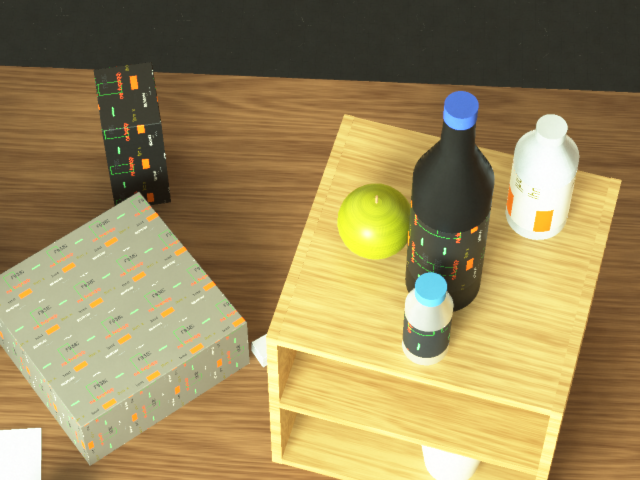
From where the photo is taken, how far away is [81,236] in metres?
2.170

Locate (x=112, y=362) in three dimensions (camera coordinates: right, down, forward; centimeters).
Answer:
(-22.8, 13.4, 208.4)

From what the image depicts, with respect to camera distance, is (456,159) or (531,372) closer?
(456,159)

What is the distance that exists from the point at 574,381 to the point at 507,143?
337mm

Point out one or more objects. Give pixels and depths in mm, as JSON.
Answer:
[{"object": "bottle", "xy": [451, 205], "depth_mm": 1737}]

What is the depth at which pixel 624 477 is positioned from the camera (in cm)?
211.7

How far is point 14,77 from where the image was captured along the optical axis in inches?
94.89

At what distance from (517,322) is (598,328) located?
1.147ft

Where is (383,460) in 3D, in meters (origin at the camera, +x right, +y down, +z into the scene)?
(0.071, 0.246, 2.116)

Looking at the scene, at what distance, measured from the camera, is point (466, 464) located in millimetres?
2043

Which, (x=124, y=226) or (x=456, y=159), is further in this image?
(x=124, y=226)

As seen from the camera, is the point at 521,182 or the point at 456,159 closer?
the point at 456,159

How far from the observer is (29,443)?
2137mm

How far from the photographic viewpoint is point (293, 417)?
2.126 m

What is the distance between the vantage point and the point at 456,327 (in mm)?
1890

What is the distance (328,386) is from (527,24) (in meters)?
1.621

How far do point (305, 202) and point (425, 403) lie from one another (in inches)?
15.78

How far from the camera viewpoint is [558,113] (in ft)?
7.808
